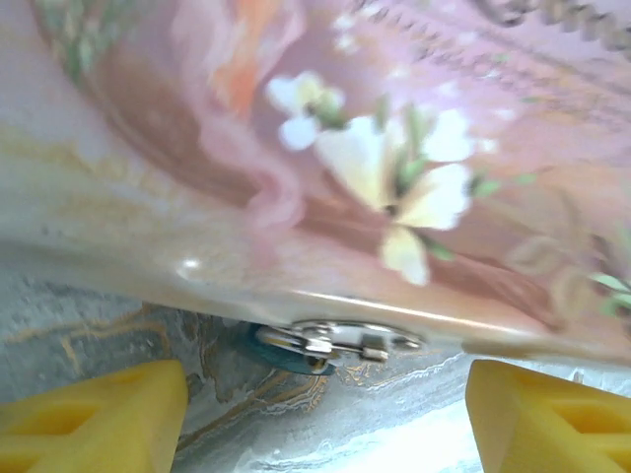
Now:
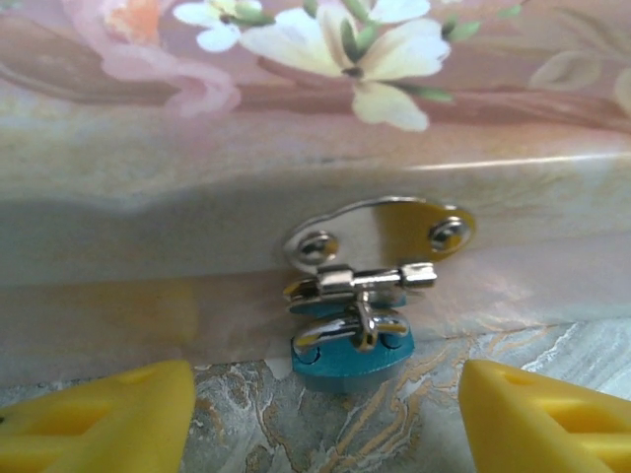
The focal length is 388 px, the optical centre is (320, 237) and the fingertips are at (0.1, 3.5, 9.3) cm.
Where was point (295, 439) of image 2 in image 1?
[225, 376]
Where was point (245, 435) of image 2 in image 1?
[187, 363]
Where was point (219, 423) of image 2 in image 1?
[167, 348]
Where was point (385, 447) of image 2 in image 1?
[291, 401]
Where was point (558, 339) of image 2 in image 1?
[447, 359]
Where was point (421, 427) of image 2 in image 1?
[323, 394]
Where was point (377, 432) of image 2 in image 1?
[289, 388]
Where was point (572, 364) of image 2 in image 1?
[449, 379]
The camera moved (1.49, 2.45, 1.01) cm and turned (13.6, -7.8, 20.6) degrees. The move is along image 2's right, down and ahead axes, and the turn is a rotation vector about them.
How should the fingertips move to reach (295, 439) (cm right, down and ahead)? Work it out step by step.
In image 1: (225, 376)
Lens distortion: small
Without the rotation = (225, 376) rotated by (-13.6, 7.8, -20.6) degrees = (348, 506)
Shift in y = 506 − 439 = 67 px
Pixels from centre = 506 − 237 = 269 px
Depth = (focal length × move down − pixels from centre × move ahead) ÷ shift = (388 × 2.45 − 269 × 1.01) ÷ 67 = (950.6 − 271.69) ÷ 67 = 678.91 ÷ 67 = 10.1 cm
Right of the camera = (x − centre x) × depth ÷ focal length = (295 − 320) × 10.1 ÷ 388 = -0.7 cm
Down from the camera = (y − centre y) × depth ÷ focal length = (439 − 237) × 10.1 ÷ 388 = 5.3 cm
Offset = (right, down, depth) − fingertips = (-0.7, 5.3, 10.1) − (0.1, 3.5, 9.3) = (-0.8, 1.8, 0.8) cm
Would closing now pinch that exact spot? no
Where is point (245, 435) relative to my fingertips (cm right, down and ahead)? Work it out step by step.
In image 1: (187, 363)
Lens distortion: small
Without the rotation = (187, 363) rotated by (-13.6, 7.8, -20.6) degrees = (304, 503)
Shift in y = 503 − 435 = 68 px
Pixels from centre = 503 − 237 = 266 px
Depth = (focal length × move down − pixels from centre × move ahead) ÷ shift = (388 × 2.45 − 266 × 1.01) ÷ 68 = (950.6 − 268.66) ÷ 68 = 681.94 ÷ 68 = 10.0 cm
Right of the camera = (x − centre x) × depth ÷ focal length = (245 − 320) × 10.0 ÷ 388 = -1.9 cm
Down from the camera = (y − centre y) × depth ÷ focal length = (435 − 237) × 10.0 ÷ 388 = 5.1 cm
Offset = (right, down, depth) − fingertips = (-1.9, 5.1, 10.0) − (0.1, 3.5, 9.3) = (-2.0, 1.6, 0.7) cm
Would closing now pinch that exact spot? maybe
